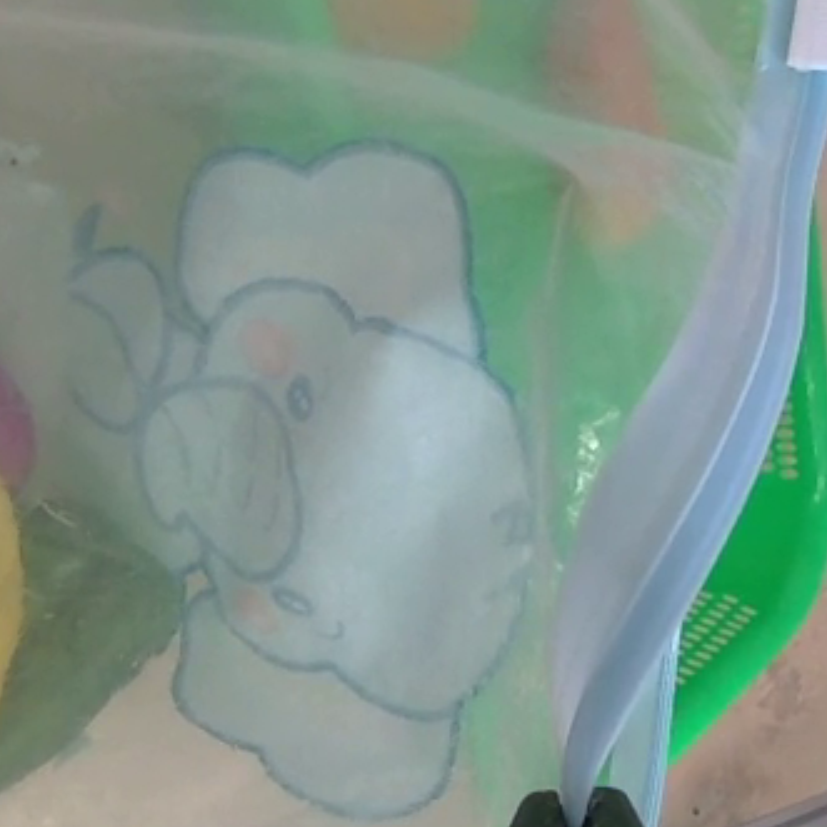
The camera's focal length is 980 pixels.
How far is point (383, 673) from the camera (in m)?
0.267
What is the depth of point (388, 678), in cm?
26.7
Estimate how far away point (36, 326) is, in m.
0.255
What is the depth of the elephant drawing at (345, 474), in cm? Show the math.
Actual size: about 11.0 cm
Edge pixels: (131, 529), (519, 431)
Size in the image = sqrt((519 - 131)^2 + (529 - 431)^2) = 400 px
Depth = focal length * actual size / size in the image = 980 * 11.0 / 400 = 26.9 cm
